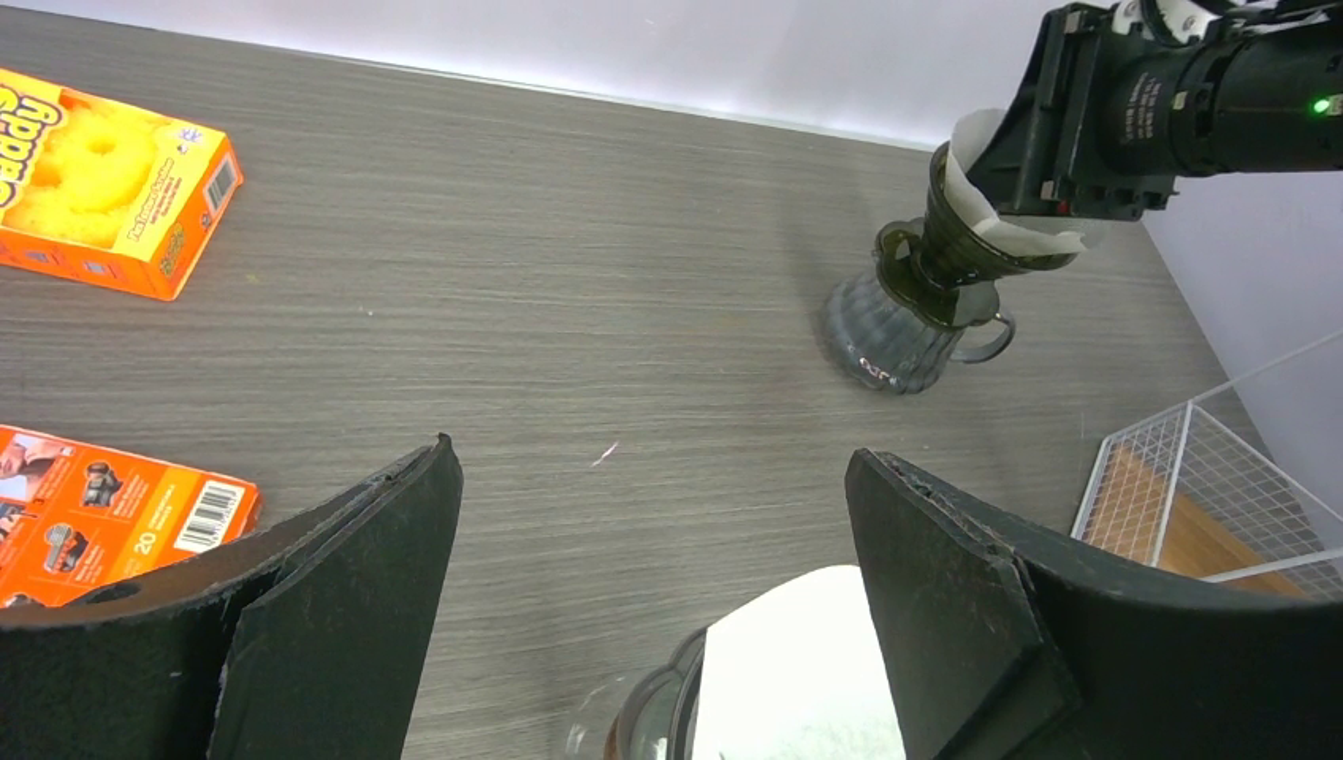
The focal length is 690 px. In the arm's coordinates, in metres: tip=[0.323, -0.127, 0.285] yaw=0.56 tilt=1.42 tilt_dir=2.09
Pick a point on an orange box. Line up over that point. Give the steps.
Orange box: pixel (119, 189)
Spot straight below the gripper: (505, 660)
Offset right in the image ≈ -0.249 m
Offset up in the image ≈ 0.227 m
Image right, in the arm's axes = (cos(yaw), sin(yaw)) = (cos(0.56), sin(0.56)) = (0.847, 0.531)
Image up, in the arm's axes = (-sin(yaw), cos(yaw)) = (-0.531, 0.847)
Move = offset right × image right + offset up × image up = -0.249 × (0.847, 0.531) + 0.227 × (-0.531, 0.847) = (-0.331, 0.060) m
Goal = tip + move = (0.323, -0.127) + (-0.331, 0.060) = (-0.008, -0.067) m
Length of the move = √((-0.331)² + 0.060²) = 0.336 m
Lined up before the move (within 0.02 m)? 0.336 ≥ 0.02, so no
